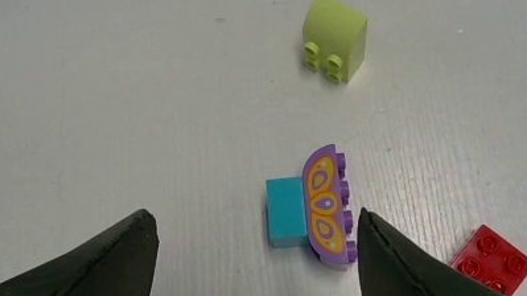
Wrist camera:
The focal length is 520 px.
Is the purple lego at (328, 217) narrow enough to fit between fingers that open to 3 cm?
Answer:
yes
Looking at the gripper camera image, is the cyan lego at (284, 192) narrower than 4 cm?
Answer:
yes
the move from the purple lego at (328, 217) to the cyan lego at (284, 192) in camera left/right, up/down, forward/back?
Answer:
2.2 cm left, 1.2 cm up, 0.6 cm forward
